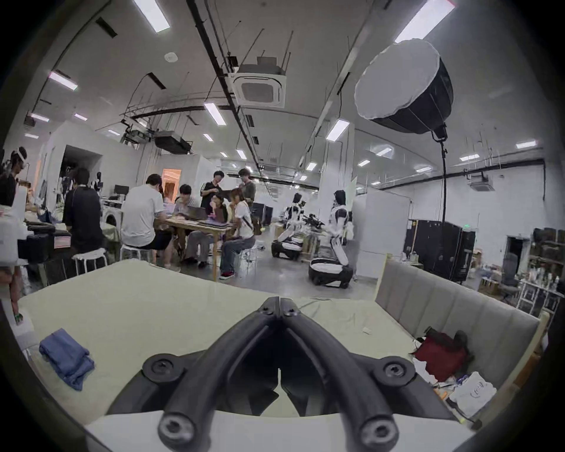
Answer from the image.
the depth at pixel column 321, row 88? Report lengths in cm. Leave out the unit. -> 387.8
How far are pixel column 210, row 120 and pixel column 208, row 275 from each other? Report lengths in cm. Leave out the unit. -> 712.8
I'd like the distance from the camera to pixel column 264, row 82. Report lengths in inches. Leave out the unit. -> 86.5
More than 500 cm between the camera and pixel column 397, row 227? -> nope
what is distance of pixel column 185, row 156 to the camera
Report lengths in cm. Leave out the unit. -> 618.5
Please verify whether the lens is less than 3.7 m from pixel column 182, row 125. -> nope
